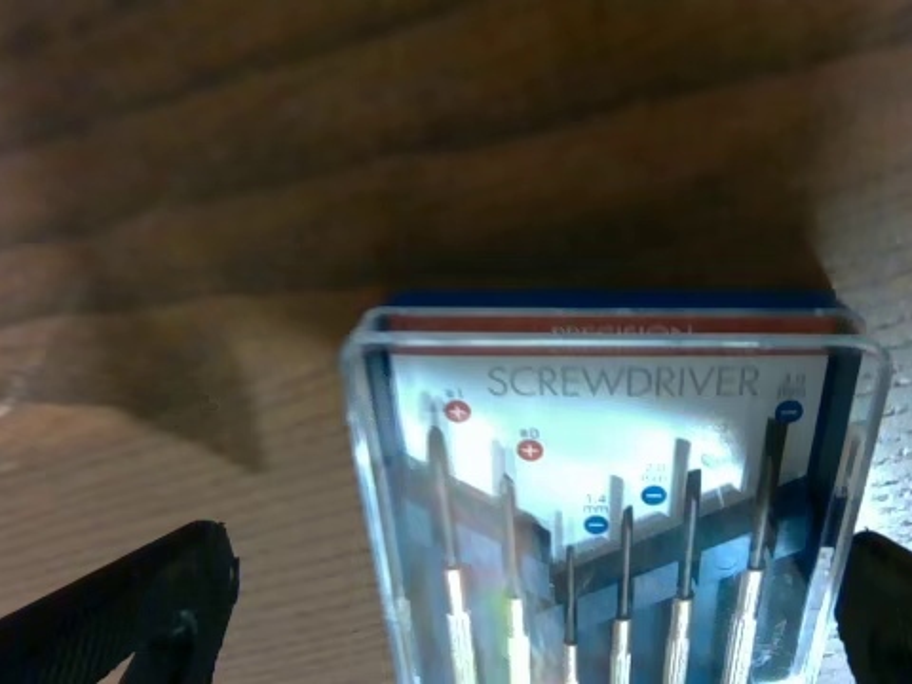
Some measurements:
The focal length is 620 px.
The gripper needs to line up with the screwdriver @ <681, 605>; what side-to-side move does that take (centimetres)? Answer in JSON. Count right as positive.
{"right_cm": 2.6}
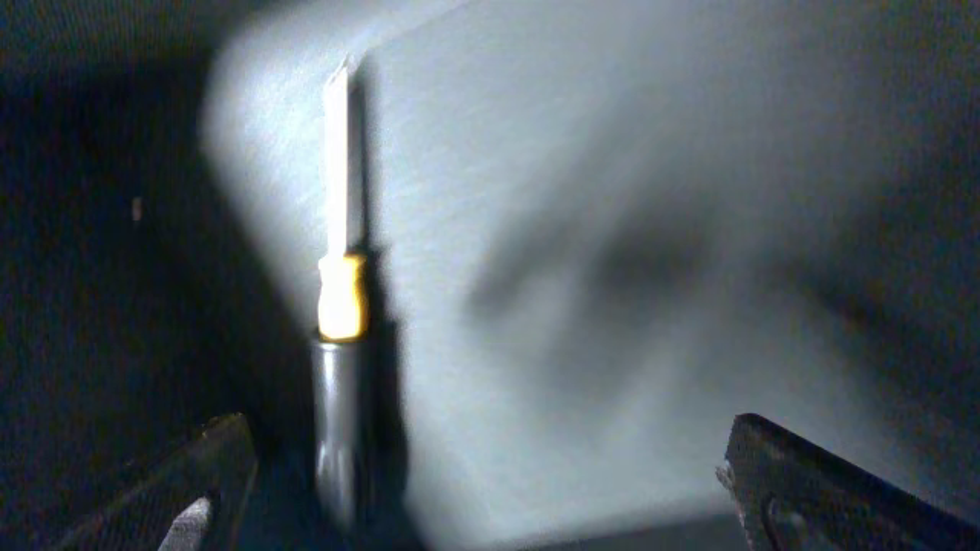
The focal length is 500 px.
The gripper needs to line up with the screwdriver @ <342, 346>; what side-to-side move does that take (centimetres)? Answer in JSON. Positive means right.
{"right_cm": -4.4}
